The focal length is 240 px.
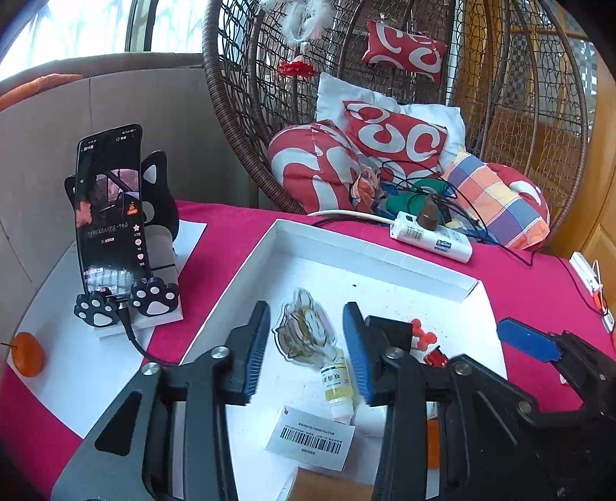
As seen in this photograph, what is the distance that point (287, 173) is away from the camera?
1.141ft

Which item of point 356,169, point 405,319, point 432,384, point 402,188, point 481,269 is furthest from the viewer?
point 402,188

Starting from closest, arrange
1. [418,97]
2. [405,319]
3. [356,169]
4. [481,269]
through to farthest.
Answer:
1. [405,319]
2. [481,269]
3. [356,169]
4. [418,97]

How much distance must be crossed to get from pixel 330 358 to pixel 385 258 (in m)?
0.12

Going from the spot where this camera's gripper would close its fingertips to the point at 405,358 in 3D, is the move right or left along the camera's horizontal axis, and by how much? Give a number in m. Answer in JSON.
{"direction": "right", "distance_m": 0.036}

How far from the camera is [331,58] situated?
2.050ft

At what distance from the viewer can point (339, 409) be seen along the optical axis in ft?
0.44

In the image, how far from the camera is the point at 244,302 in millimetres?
196

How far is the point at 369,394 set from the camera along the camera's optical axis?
63 mm

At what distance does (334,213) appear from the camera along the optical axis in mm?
338

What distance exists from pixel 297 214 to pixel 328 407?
267 millimetres

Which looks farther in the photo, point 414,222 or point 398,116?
point 398,116

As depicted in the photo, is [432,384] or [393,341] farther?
[393,341]

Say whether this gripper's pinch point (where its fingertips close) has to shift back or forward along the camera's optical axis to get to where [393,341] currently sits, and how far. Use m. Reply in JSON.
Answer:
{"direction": "forward", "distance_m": 0.045}

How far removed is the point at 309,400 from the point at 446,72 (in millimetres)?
1125

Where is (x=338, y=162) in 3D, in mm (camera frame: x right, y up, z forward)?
(54, 143, 354)

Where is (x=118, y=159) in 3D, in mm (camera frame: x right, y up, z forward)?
(-164, 82, 150)

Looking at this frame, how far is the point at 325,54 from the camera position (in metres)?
0.60

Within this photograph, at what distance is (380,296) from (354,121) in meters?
0.57

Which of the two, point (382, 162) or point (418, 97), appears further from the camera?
point (418, 97)

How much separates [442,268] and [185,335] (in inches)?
10.41

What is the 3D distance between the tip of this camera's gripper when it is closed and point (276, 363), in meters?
0.07

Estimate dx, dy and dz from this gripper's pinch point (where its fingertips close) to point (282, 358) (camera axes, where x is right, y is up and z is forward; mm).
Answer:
(-17, -49, 44)

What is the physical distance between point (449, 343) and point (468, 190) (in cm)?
49.7

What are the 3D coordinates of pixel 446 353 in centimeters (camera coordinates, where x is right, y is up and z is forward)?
(14.0, -10.0, 18.9)

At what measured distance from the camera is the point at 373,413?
0.474ft

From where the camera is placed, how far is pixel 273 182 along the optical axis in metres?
0.34
